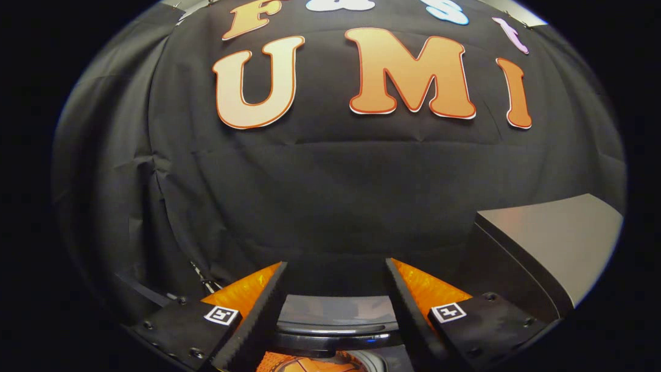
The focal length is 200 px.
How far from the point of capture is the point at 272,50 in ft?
1.431

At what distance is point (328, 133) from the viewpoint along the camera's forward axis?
1.673 ft

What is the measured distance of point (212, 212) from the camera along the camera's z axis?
704 millimetres

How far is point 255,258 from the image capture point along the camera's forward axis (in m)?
0.736

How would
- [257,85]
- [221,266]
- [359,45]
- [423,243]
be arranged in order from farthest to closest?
1. [221,266]
2. [423,243]
3. [257,85]
4. [359,45]

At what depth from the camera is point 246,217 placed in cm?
66.5

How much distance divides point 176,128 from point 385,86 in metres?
0.718

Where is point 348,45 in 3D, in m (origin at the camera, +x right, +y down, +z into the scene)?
(0.043, -0.436, 0.411)

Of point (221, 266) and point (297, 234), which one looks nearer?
point (297, 234)

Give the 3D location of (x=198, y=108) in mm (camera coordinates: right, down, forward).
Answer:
(-478, -319, 547)

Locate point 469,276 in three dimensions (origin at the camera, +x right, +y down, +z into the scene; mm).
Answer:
(185, 139, 192)

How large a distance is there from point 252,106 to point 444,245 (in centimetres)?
80.1

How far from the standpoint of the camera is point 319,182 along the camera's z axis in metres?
0.563

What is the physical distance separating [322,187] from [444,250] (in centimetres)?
49.5

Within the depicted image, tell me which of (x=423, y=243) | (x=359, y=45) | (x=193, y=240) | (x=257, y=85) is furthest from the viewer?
(x=193, y=240)

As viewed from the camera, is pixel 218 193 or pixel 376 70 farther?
pixel 218 193

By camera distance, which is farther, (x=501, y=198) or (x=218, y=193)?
(x=218, y=193)

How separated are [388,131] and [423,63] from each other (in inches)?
10.26

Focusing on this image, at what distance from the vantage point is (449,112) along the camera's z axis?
440mm

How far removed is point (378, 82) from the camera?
17.34 inches

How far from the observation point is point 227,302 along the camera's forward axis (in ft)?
0.263

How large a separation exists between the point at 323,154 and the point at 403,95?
0.283 meters

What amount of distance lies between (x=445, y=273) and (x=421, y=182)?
463 mm
